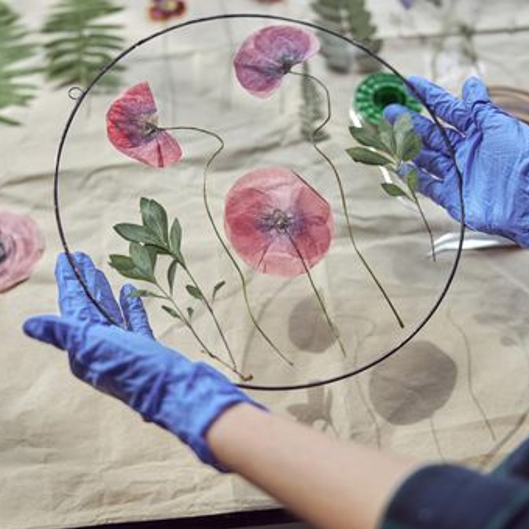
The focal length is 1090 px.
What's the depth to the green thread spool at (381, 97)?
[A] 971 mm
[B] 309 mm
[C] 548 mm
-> [A]
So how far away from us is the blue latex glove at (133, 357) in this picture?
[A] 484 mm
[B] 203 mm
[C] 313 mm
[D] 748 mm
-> [D]
